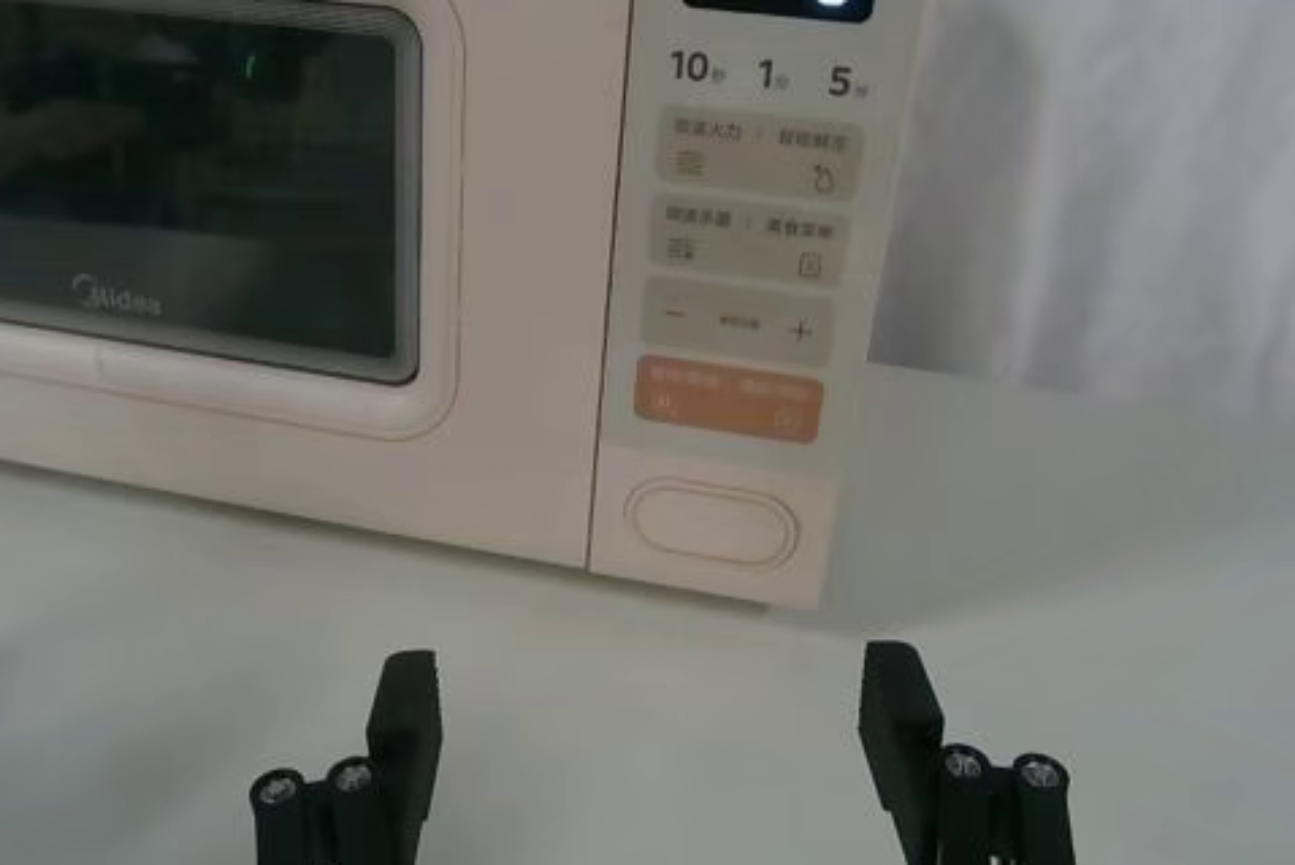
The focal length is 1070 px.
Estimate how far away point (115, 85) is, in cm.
34.7
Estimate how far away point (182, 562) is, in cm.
38.1
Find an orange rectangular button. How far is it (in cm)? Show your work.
Location: (684, 391)
Edge pixels: (634, 385), (819, 412)
Size in pixels = √((819 - 634)² + (412 - 385)²) = 187 px
Physical size ≈ 5.9 cm
Distance = focal length · physical size / size in pixels = 1070 · 5.9 / 187 = 33.8 cm
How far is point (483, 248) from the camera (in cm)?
33.9
